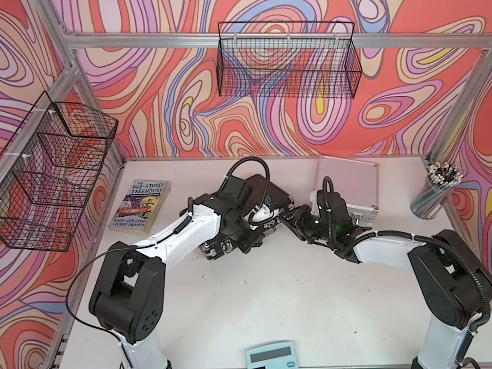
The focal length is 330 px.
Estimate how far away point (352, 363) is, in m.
0.80
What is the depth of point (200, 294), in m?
0.91
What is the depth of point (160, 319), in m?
0.52
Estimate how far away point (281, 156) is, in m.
1.25
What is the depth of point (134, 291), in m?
0.47
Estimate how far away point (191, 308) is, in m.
0.88
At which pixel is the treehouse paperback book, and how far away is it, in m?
(142, 204), 1.054 m
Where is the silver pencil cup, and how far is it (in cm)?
(442, 178), 92.8 cm
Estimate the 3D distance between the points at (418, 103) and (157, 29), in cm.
84.7
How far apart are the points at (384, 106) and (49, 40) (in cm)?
100.7
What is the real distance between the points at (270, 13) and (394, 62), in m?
0.40
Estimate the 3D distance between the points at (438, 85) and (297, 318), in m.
0.83
